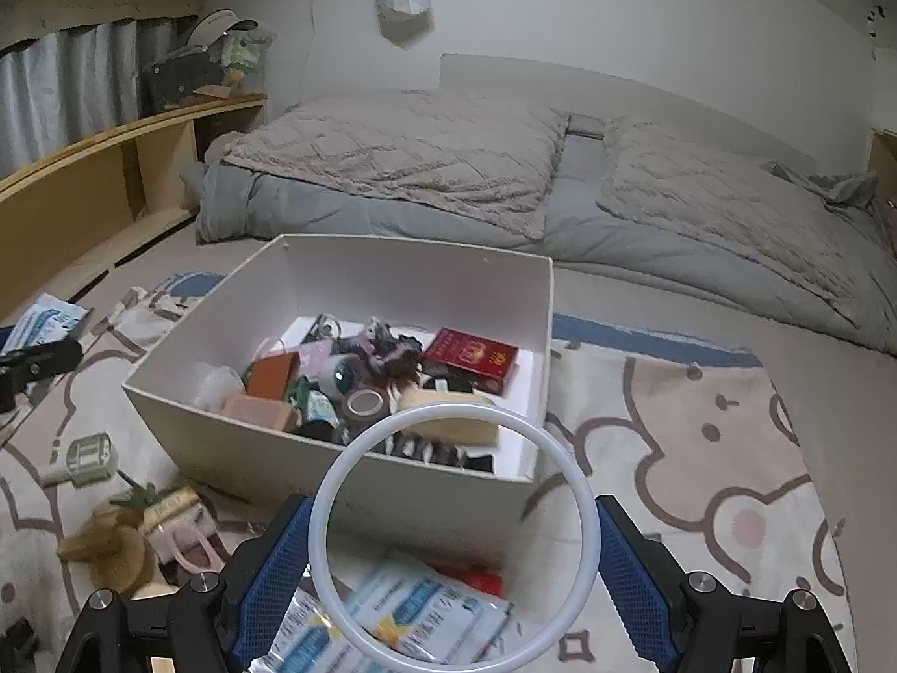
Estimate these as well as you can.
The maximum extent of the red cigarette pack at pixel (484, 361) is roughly 3.4 inches.
